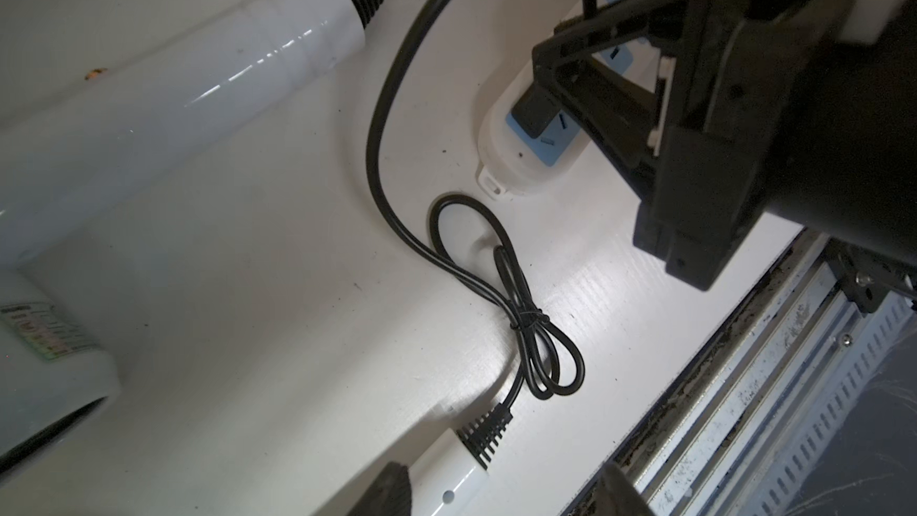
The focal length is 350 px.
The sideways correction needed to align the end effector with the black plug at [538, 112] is 1.9 cm right.
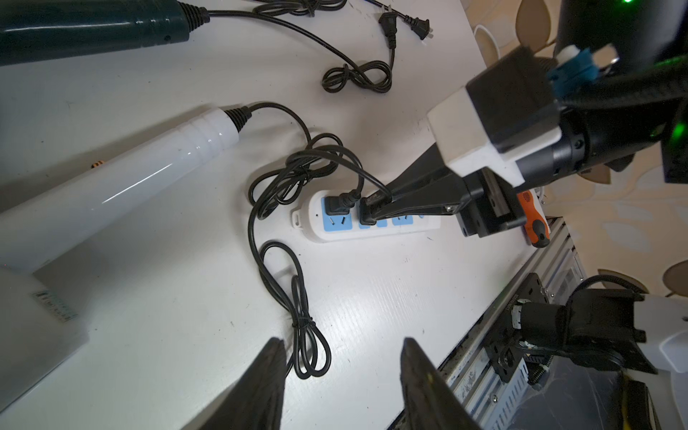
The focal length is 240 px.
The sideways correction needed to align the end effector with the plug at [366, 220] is 2.4 cm right.
